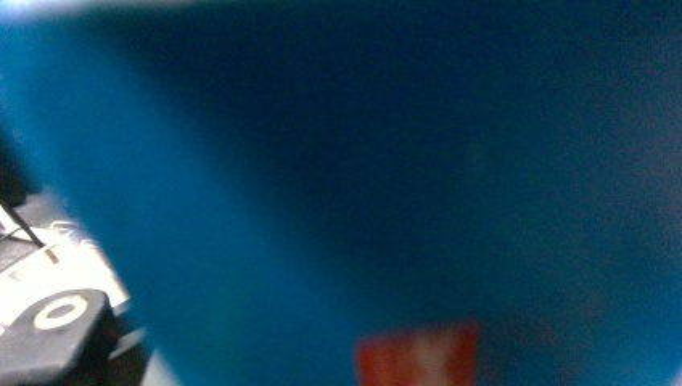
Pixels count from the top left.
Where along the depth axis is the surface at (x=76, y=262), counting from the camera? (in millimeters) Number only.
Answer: 303
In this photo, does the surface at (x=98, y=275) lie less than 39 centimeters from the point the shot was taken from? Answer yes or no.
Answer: Yes
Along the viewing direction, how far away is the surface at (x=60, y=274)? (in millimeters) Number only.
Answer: 306
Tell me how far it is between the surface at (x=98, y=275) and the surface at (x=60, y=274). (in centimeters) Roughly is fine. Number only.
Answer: 4
